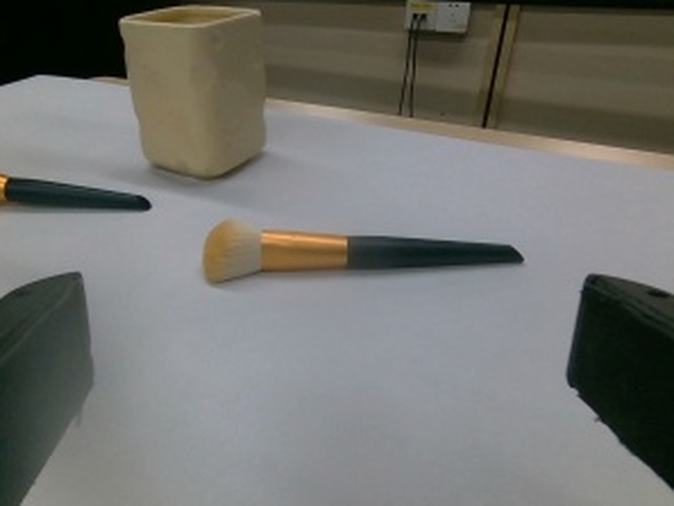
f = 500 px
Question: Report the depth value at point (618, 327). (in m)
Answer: 0.084 meters

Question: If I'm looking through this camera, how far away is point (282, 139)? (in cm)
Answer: 43.5 centimeters

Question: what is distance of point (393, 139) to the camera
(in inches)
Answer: 17.4 inches

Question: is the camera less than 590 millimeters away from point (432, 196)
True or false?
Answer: true

